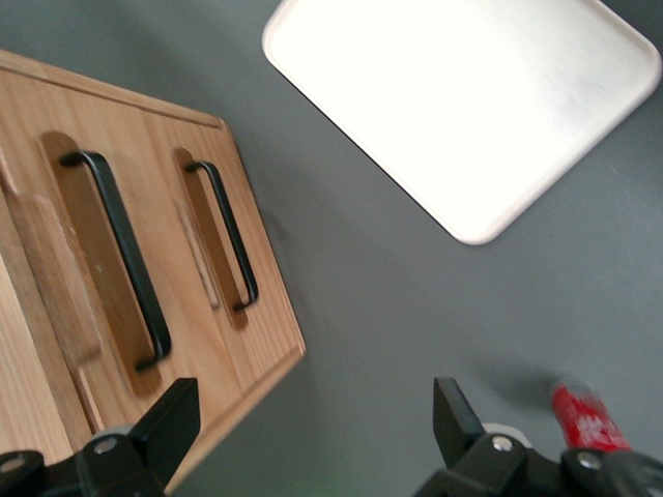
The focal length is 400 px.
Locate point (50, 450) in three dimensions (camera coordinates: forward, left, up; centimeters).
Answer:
(23.5, 17.0, -12.0)

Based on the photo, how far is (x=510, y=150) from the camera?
1.481 feet

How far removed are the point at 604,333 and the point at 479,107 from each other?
297mm

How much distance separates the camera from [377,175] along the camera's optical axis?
1.652 feet

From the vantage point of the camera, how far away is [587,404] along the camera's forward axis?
425mm

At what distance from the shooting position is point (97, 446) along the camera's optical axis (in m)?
0.098

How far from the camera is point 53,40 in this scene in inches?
24.41

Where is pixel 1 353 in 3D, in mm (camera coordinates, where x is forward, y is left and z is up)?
(233, 197, -62)

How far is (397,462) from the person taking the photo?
55.6cm

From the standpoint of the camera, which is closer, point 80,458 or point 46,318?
point 80,458

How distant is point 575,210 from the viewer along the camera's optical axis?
1.451 ft

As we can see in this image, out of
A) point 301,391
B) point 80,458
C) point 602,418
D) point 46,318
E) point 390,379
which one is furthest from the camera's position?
point 301,391

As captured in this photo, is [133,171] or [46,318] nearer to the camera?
[46,318]

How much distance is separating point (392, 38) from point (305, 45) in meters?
0.111

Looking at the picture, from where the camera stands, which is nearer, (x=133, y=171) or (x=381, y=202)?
(x=133, y=171)

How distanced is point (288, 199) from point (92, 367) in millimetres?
328

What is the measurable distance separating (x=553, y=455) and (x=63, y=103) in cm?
63.7

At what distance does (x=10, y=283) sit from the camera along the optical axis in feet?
0.790

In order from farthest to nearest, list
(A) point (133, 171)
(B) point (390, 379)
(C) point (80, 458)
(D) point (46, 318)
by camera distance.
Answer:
1. (B) point (390, 379)
2. (A) point (133, 171)
3. (D) point (46, 318)
4. (C) point (80, 458)

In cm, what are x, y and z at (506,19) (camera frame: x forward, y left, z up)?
(43.3, -18.6, 25.2)

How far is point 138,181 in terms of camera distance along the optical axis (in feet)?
1.194

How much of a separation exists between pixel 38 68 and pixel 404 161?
363 millimetres

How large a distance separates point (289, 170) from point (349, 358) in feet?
0.891
